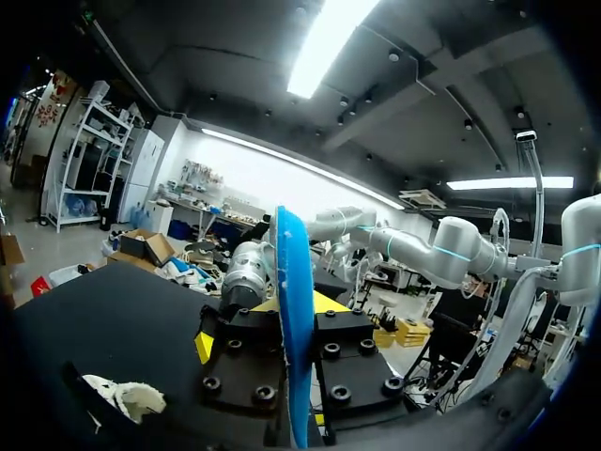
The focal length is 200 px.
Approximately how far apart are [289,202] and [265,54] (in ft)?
11.154

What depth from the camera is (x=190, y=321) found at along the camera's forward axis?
0.434 m

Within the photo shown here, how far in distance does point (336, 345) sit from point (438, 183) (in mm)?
5488

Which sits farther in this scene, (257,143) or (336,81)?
(257,143)

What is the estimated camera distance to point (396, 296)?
4528 millimetres

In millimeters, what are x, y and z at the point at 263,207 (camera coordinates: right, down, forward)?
(-943, -327, 4727)

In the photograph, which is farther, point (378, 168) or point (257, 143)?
point (378, 168)

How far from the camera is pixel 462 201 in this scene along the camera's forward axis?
409.7cm

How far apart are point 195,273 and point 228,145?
13.993 feet

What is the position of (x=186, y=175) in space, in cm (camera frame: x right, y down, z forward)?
(-287.9, -112.8, 424.0)

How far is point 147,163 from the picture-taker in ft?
10.200

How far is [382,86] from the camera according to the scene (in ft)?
7.244

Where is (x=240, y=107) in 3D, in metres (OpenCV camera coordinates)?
(-1.459, -2.678, 4.000)

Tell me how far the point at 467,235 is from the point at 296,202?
4.623m

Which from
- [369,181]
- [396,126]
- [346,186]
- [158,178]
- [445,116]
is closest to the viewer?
[445,116]

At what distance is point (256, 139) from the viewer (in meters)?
4.186

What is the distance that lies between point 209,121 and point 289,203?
2.819 m

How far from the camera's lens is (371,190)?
5090 mm

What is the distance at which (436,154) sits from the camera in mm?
3358

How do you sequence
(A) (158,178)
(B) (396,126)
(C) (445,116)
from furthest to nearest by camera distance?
(A) (158,178)
(B) (396,126)
(C) (445,116)

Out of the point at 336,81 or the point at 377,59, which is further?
the point at 336,81

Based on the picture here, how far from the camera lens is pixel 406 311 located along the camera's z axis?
343.5 centimetres

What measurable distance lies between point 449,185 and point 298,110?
3.305 meters
